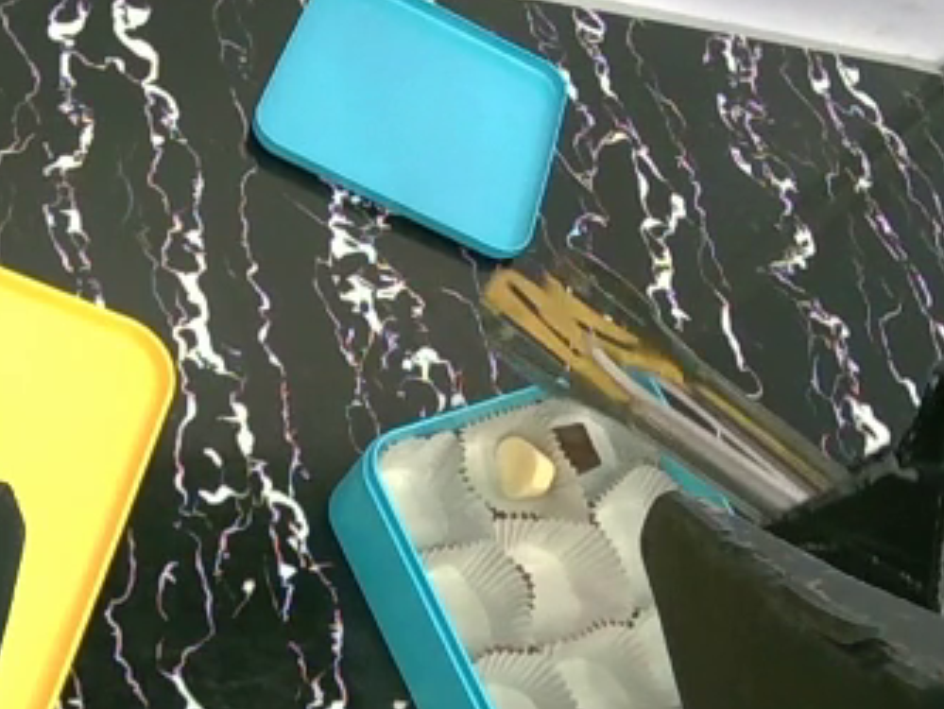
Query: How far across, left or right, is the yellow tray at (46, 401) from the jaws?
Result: Left by 0.144 meters
